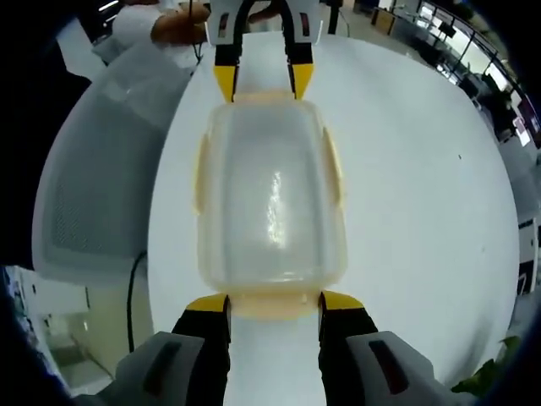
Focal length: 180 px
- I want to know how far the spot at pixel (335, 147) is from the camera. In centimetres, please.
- Roughly 22.5 cm
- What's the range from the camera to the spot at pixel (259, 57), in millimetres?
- Roughly 301 mm
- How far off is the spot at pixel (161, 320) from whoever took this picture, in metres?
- Roughly 0.174 m
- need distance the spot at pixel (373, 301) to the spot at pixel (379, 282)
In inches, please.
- Roughly 1.0 in
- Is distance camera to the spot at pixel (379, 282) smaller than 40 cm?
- Yes
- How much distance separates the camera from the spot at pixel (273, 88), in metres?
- Roughly 0.263 m
